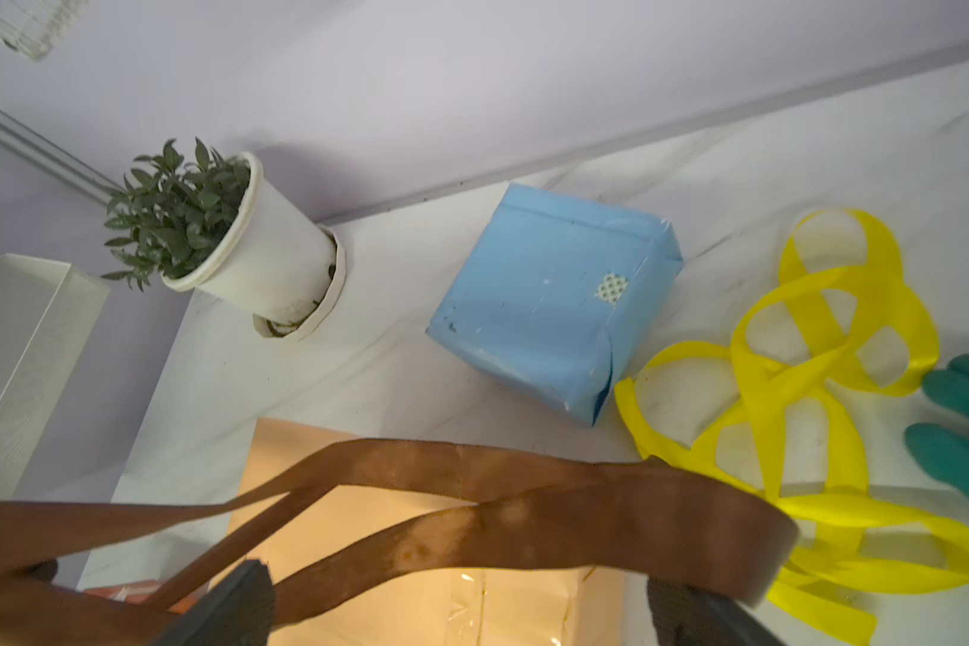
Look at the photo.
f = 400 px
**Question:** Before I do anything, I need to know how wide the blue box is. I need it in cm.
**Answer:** 14.0

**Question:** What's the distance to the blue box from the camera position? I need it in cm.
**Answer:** 27.5

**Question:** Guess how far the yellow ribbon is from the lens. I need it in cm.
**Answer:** 25.0

